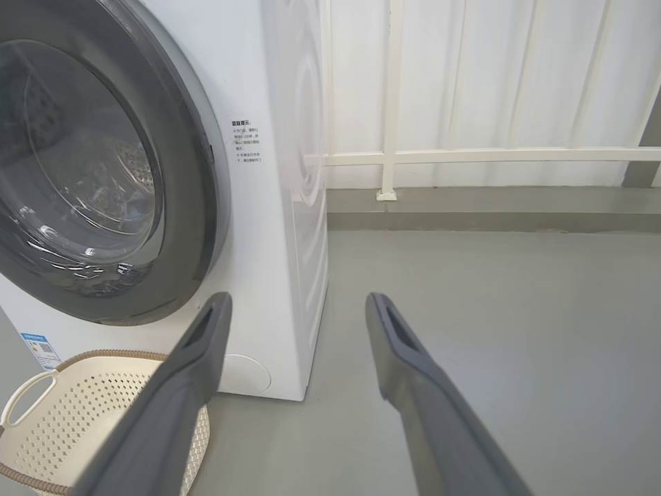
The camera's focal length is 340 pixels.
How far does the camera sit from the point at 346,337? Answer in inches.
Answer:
~29.4 inches
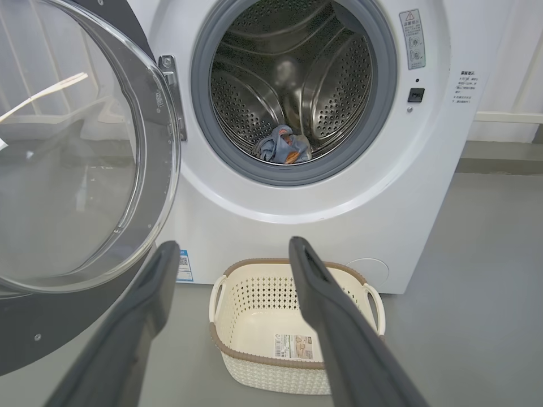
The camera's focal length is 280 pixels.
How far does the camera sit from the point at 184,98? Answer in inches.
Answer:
~17.0 inches
